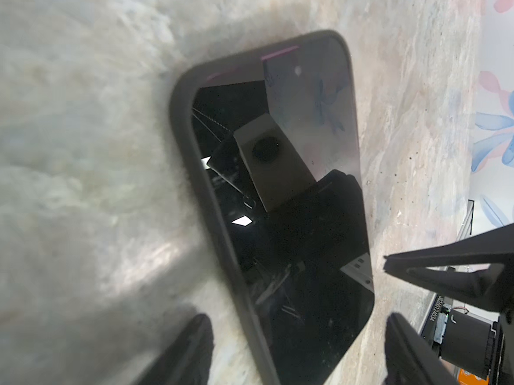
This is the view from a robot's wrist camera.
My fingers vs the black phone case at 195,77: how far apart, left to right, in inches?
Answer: 1.0 left
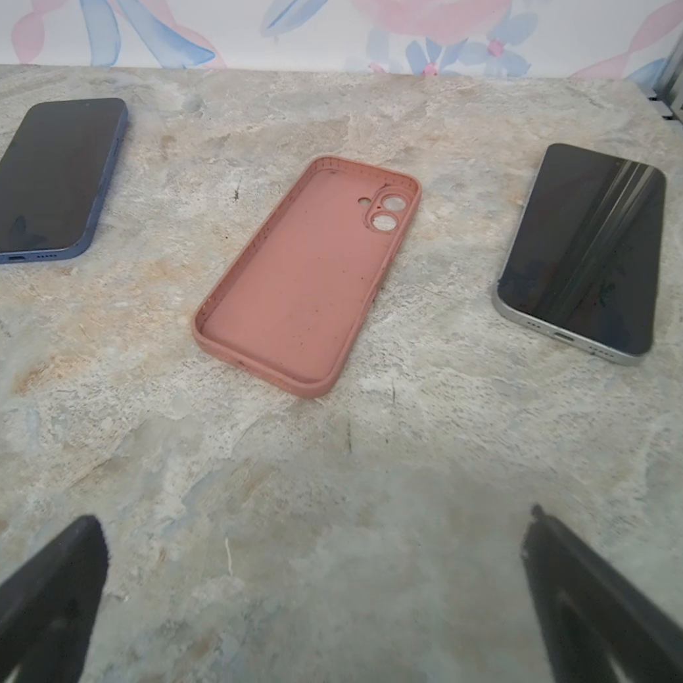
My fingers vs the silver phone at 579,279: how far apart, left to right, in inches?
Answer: 5.4 right
